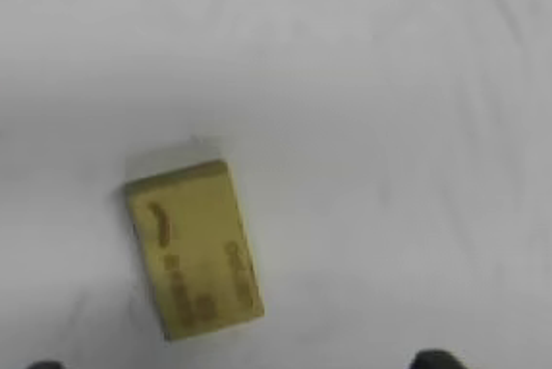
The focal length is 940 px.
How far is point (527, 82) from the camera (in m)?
0.197
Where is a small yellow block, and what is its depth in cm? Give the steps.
Location: (186, 213)
Opposite edges: (174, 173), (215, 330)
Size in pixels = √((215 − 174)² + (330 − 173)²) = 162 px
True size ≈ 3.4 cm
Depth = focal length × true size / size in pixels = 940 × 3.4 / 162 = 19.7 cm
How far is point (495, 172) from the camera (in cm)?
20.2
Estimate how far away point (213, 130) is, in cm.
19.2
